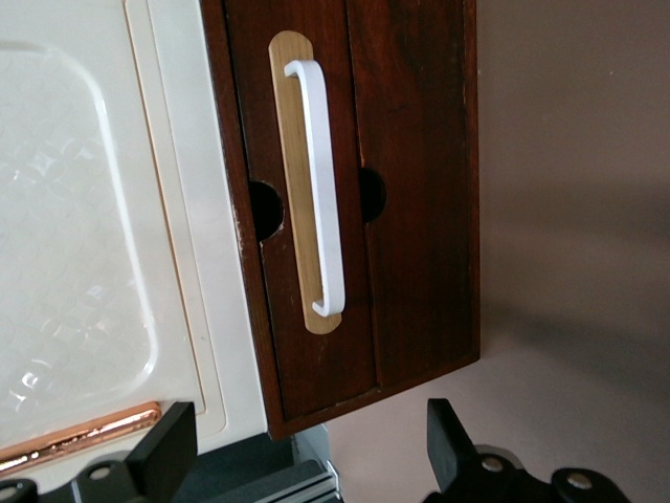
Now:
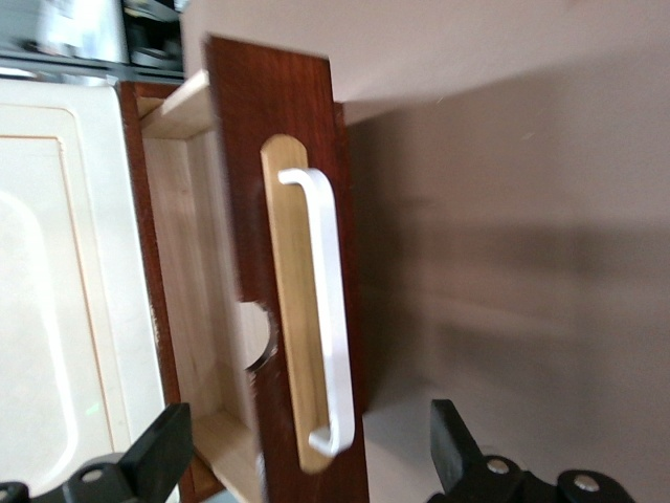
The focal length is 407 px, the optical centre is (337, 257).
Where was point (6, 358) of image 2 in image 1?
[82, 254]
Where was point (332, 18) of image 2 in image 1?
out of view
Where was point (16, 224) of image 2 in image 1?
[80, 95]
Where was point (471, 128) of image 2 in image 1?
out of view
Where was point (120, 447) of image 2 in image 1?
[203, 365]
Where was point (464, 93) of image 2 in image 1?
out of view
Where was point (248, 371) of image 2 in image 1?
moved
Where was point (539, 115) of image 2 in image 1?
out of view
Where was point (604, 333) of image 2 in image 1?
out of view
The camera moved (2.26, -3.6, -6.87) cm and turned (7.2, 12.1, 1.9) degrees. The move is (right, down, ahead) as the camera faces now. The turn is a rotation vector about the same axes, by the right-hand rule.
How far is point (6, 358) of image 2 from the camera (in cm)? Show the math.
Match in image 1: (82, 254)
Lens distortion: small
With the camera's turn undone = (82, 254) rotated by (-7.2, -12.1, -1.9) degrees = (-61, 321)
Shift in x = -61 - 6 = -67 px
Pixels from centre = -61 - 337 = -398 px
Depth = (focal length · move right - pixels from centre · move ahead) / shift = (407 · 2.26 - (-398) · (-6.87)) / (-67) = (919.82 - 2734.26) / (-67) = -1814.44 / (-67) = 27.1 cm
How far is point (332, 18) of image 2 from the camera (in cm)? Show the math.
Match in image 1: out of view, so can't triangulate
Depth by eye ≈ 38.4 cm
